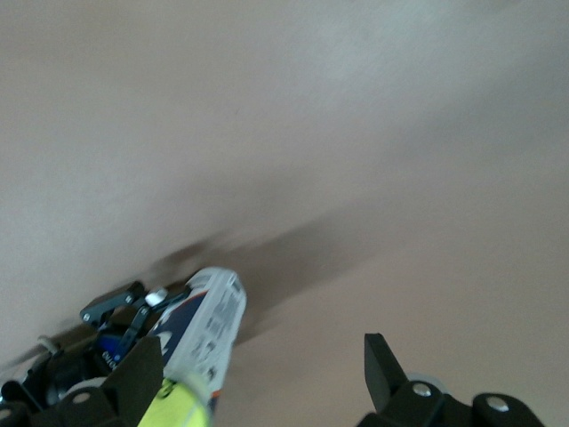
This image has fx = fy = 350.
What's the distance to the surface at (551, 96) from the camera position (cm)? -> Approx. 36.9 centimetres
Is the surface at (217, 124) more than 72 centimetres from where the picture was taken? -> No
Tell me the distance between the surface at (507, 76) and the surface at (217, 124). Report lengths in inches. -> Approx. 12.4 inches
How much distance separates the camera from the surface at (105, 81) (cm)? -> Approx. 36.1 centimetres
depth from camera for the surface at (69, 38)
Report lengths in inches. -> Approx. 13.8 inches
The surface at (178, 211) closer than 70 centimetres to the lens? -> Yes
